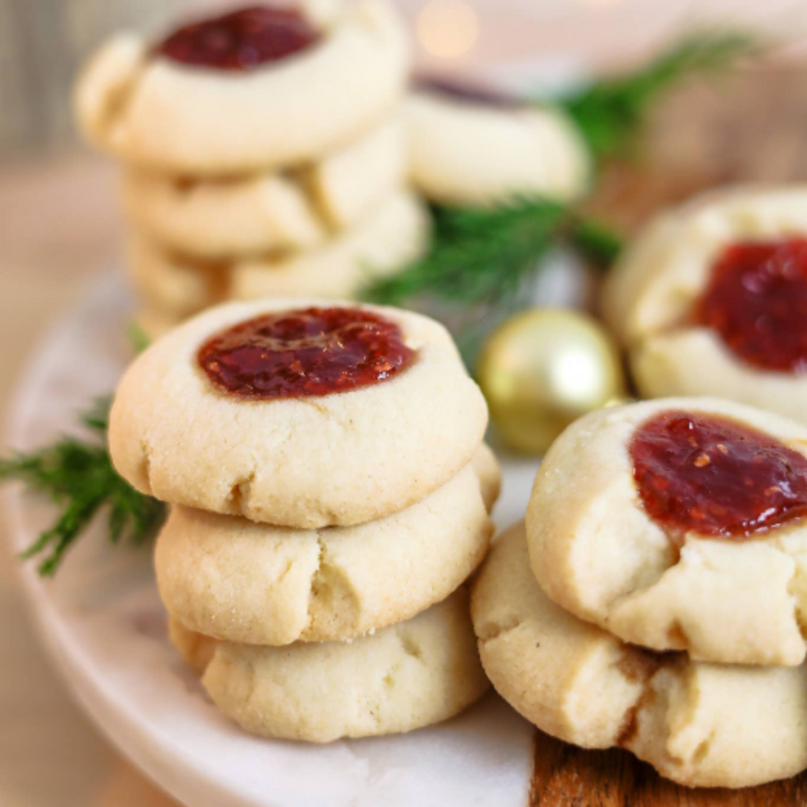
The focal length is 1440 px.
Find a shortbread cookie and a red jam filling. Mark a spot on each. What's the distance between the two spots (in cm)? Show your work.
Shortbread cookie: at (296, 412), depth ≈ 17.8 cm
Red jam filling: at (304, 354), depth ≈ 18.6 cm
Offset in the image plane ≈ 0.8 cm
Depth offset = 18.6 - 17.8 = 0.8 cm
Distance = √(offset in the image plane² + depth offset²) = √(0.8² + 0.8²) = 1.1 cm
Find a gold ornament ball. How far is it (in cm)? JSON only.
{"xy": [547, 374], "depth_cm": 23.5}
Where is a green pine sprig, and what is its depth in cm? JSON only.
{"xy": [538, 221], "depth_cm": 26.7}
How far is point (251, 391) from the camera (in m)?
0.183
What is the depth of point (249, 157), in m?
0.239
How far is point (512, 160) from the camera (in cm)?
28.1
